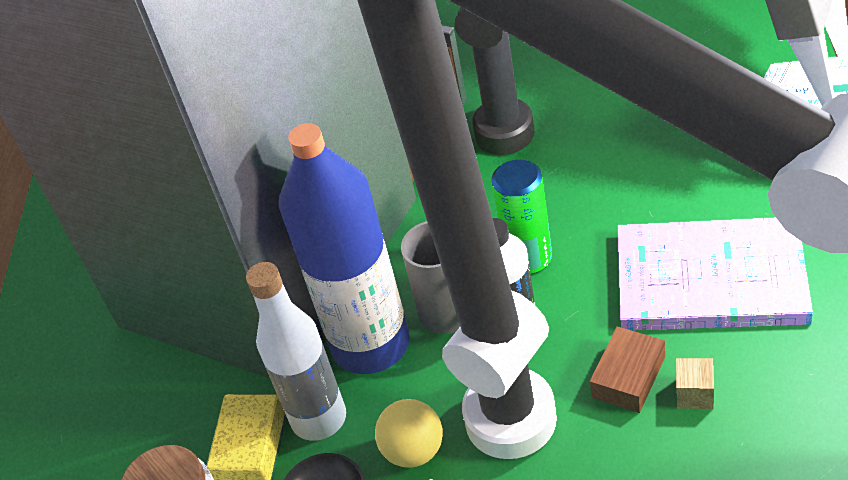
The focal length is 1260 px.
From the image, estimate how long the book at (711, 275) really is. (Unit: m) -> 0.19 m or so.
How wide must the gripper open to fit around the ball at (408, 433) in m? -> 0.07 m or so.
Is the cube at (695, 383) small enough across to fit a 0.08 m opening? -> Yes.
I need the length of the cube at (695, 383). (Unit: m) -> Roughly 0.05 m at its longest.
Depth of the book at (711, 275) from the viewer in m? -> Looks like 1.33 m.
